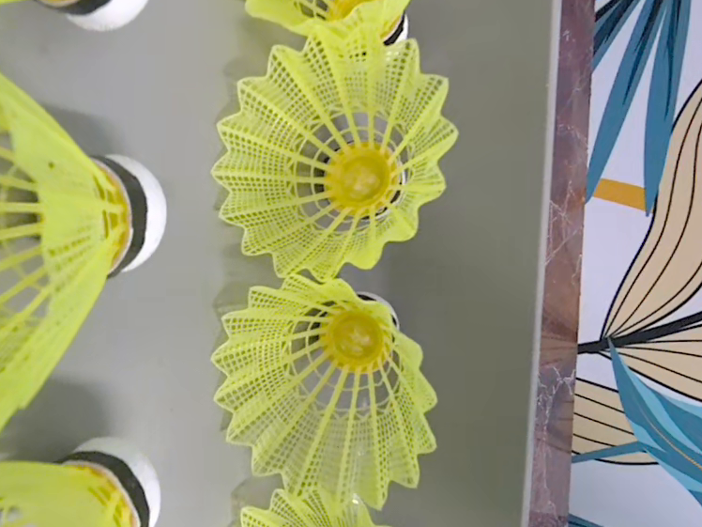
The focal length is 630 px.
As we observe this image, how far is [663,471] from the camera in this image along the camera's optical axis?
628mm

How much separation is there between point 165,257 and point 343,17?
88 millimetres

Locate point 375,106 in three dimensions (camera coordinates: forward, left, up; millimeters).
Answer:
(203, -5, 44)

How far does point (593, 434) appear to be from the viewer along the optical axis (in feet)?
2.133

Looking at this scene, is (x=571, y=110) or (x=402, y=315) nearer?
(x=402, y=315)

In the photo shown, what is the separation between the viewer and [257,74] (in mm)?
201

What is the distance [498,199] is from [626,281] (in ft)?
1.336

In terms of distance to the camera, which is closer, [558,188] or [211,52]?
[211,52]

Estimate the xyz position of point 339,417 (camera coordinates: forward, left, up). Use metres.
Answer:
(0.215, 0.005, -0.047)

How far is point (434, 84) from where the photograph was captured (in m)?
0.183

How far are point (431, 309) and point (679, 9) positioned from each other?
0.436 metres

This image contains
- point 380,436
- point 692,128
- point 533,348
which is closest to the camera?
point 380,436

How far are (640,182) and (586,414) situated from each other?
19.0 cm

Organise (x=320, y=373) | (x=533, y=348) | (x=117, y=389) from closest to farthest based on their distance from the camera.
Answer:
(x=117, y=389) < (x=320, y=373) < (x=533, y=348)

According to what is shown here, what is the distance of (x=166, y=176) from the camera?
0.169m

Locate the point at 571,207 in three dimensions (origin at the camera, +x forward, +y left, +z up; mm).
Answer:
(545, -147, 37)

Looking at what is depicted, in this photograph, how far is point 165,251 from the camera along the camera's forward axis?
0.170 m

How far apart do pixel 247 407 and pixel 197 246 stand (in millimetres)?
53

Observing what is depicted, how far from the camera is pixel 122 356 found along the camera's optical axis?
0.158m

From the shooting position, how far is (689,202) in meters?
0.603

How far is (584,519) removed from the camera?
66.0 centimetres

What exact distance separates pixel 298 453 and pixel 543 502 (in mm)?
370

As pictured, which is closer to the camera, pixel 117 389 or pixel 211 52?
pixel 117 389
